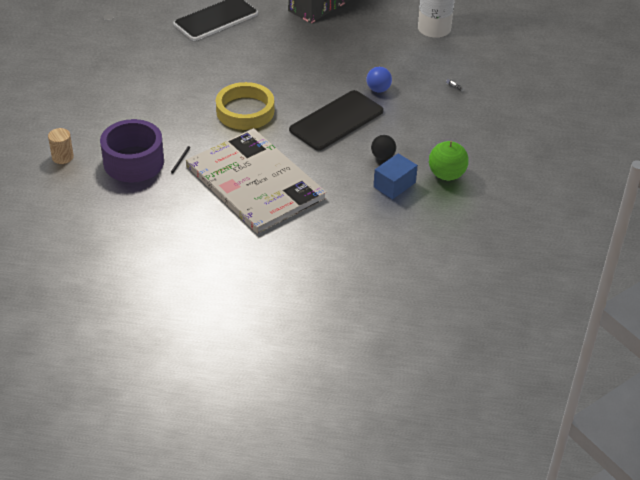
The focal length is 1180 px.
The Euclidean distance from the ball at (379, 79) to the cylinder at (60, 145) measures 0.53 metres.
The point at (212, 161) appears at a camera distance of 1.83 metres.
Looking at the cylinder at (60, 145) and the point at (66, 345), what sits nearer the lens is the point at (66, 345).
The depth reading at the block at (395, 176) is 1.78 metres.
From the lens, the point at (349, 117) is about 1.93 metres away.
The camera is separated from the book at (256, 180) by 1.80 metres.
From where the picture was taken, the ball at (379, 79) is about 1.96 metres away.
